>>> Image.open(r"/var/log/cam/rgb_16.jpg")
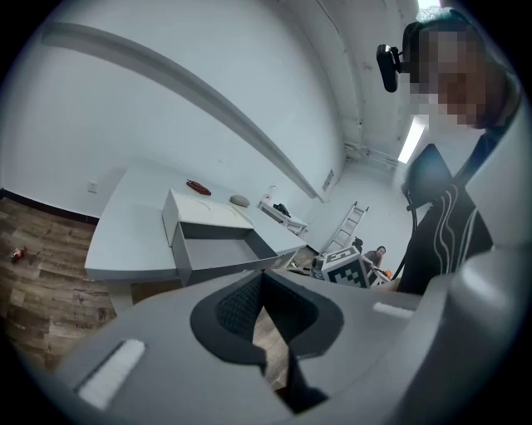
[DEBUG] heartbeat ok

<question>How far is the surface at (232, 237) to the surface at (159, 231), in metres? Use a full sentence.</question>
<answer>The 3D distance between the surface at (232, 237) and the surface at (159, 231) comes to 0.2 m.</answer>
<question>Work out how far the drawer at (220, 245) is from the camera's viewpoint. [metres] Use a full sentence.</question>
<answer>Judging by eye, the drawer at (220, 245) is 0.3 m from the camera.</answer>
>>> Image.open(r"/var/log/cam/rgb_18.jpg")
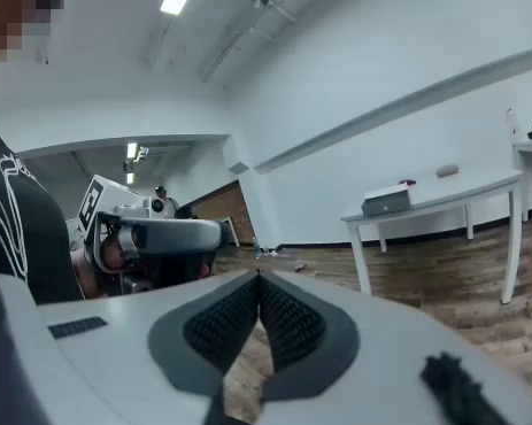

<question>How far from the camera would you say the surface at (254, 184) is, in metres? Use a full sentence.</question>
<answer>The range from the camera to the surface at (254, 184) is 2.7 m.</answer>
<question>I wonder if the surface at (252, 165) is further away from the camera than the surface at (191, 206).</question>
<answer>No</answer>
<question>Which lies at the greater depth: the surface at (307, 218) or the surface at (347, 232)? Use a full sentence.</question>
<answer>Of the surface at (307, 218) and the surface at (347, 232), the one with the larger depth is the surface at (307, 218).</answer>
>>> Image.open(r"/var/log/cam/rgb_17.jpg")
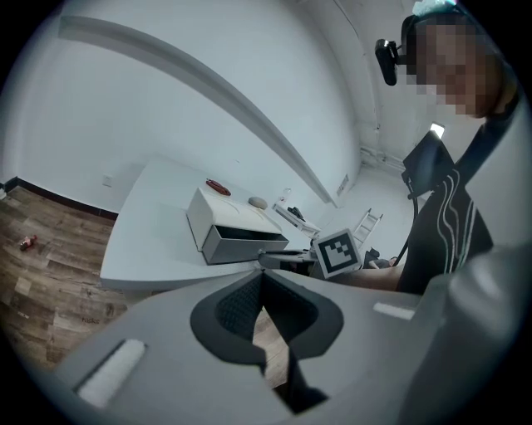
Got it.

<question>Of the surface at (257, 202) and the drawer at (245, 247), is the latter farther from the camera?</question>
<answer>No</answer>
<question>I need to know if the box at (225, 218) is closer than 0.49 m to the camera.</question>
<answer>Yes</answer>
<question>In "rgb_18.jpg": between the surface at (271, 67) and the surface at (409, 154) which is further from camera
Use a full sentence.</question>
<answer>From the camera's viewpoint, the farther of the surface at (271, 67) and the surface at (409, 154) is the surface at (271, 67).</answer>
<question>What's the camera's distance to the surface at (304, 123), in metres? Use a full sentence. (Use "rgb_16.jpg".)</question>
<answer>The distance from the camera to the surface at (304, 123) comes out to 1.5 m.</answer>
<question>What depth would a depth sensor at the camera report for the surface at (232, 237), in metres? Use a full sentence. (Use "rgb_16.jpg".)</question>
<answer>In camera coordinates, the surface at (232, 237) has a depth of 0.4 m.</answer>
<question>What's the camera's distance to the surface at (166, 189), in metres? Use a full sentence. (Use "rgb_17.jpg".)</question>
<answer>The z-distance from the camera to the surface at (166, 189) is 0.3 m.</answer>
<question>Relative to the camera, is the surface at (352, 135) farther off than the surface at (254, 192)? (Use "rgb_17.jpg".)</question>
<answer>Yes</answer>
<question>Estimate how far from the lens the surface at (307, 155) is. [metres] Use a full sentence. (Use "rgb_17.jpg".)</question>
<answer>The camera is separated from the surface at (307, 155) by 1.6 m.</answer>
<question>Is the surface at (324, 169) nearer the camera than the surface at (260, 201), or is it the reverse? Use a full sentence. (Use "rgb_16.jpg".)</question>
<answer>From the camera's viewpoint, the closer of the surface at (324, 169) and the surface at (260, 201) is the surface at (260, 201).</answer>
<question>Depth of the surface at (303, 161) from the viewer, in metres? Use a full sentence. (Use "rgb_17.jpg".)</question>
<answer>The range from the camera to the surface at (303, 161) is 1.6 m.</answer>
